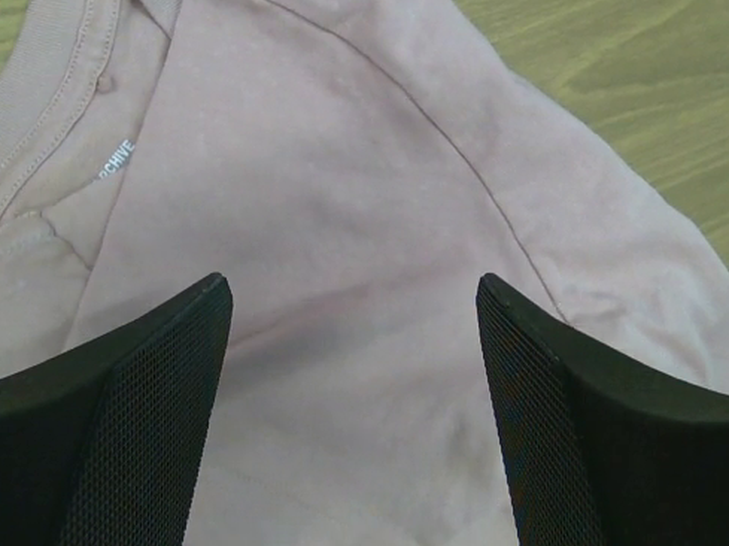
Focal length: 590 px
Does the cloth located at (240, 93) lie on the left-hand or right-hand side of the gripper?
Left, I think.

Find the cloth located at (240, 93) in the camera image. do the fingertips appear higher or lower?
The fingertips are lower in the camera image.

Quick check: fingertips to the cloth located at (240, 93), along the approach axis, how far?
Around 8.6cm to go.

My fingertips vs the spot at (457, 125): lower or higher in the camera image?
The fingertips are lower in the camera image.

